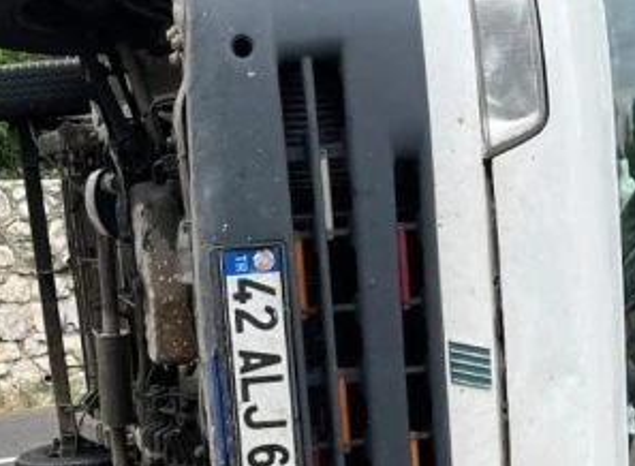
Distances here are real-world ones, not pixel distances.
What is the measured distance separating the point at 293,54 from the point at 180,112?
30cm

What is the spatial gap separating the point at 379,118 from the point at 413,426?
60 cm

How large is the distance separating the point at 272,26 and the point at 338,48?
0.43ft

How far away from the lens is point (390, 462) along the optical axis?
2567mm

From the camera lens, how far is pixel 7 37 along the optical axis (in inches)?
141

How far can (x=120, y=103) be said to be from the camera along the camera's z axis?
3560mm

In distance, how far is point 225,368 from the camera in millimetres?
2569

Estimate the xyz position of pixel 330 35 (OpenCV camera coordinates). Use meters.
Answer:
(0.02, -0.37, 2.56)

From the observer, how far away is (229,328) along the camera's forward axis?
2541mm

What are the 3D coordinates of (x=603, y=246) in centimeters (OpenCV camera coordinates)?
(58, 3, 274)

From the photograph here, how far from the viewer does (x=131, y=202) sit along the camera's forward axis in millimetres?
3291

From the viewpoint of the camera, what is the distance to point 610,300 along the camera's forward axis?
2.74 m

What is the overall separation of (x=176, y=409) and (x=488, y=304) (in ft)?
3.21

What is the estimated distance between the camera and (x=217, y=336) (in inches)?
101

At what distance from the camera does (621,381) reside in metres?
2.77

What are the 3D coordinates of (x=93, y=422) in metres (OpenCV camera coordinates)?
(-0.98, 0.83, 5.92)

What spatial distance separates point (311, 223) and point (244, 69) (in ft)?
1.03
